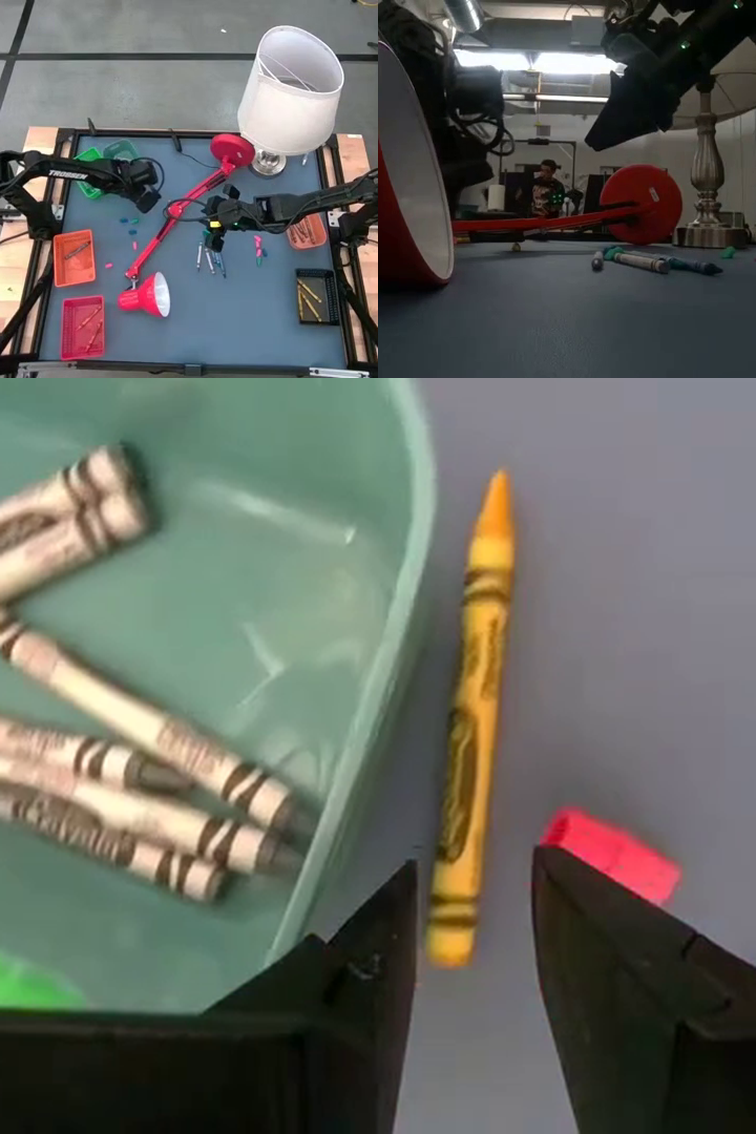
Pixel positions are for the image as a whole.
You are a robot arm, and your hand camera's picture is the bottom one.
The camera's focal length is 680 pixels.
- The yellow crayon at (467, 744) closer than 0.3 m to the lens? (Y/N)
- Y
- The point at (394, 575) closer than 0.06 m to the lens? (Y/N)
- N
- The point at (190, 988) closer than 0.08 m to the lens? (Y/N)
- N
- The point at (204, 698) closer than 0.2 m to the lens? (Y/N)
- Y
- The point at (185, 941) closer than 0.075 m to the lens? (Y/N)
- N
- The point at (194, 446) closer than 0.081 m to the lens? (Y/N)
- N
